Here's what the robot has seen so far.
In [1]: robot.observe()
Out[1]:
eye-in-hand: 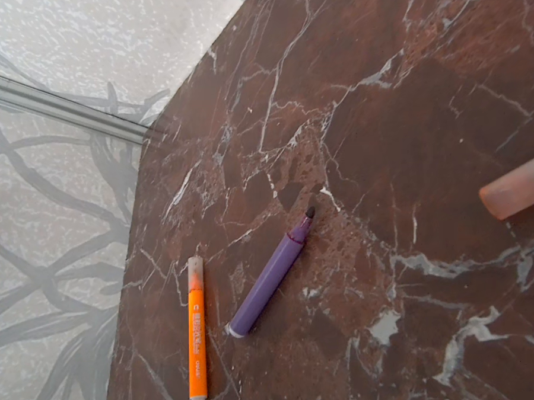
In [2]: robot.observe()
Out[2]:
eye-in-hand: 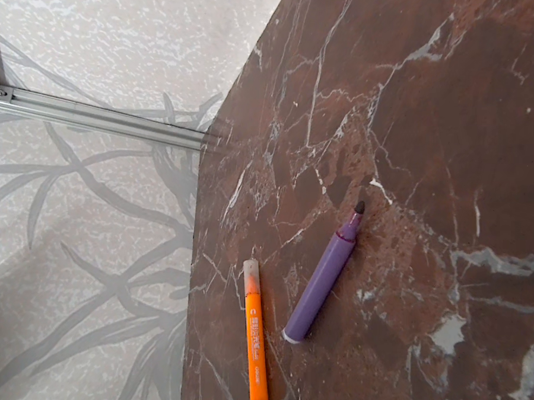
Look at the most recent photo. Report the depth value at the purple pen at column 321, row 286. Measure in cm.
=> 28.4 centimetres.
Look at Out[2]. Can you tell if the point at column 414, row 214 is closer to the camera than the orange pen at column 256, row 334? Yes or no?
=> Yes.
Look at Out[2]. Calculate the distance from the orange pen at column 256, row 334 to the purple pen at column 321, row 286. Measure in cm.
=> 12.2 centimetres.
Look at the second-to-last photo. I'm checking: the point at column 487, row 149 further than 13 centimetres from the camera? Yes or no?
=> Yes.
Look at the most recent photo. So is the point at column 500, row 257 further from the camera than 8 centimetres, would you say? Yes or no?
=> Yes.
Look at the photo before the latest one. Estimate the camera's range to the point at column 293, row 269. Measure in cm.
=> 29.7 centimetres.
